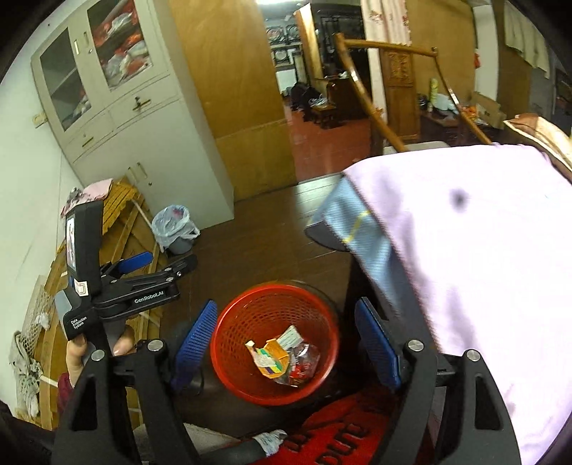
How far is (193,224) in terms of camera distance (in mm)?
1193

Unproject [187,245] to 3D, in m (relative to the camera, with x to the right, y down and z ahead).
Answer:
(-0.601, 0.009, 1.238)

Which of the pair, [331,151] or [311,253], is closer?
[311,253]

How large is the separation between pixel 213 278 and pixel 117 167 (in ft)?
2.791

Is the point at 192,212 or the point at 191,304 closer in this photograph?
the point at 191,304

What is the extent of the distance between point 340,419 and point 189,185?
50.37 inches

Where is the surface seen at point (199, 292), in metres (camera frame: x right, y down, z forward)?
(-0.463, 0.255, 1.078)

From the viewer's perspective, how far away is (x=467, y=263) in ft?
0.469

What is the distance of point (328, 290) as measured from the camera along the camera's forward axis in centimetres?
98.8

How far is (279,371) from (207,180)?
3.665 feet

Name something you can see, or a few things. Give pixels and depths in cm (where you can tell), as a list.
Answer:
- bed (483,233)
- orange carton (274,361): 38.4 cm
- red basket (229,372): 31.0 cm

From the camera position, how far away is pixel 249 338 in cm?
42.6

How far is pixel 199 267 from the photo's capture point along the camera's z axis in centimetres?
119.7

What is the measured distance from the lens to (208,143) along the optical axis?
117.9 centimetres

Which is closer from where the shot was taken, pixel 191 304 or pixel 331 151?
pixel 191 304

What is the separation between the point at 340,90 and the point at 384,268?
10.738 ft

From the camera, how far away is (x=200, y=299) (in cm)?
104.8

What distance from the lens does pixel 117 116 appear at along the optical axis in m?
0.714
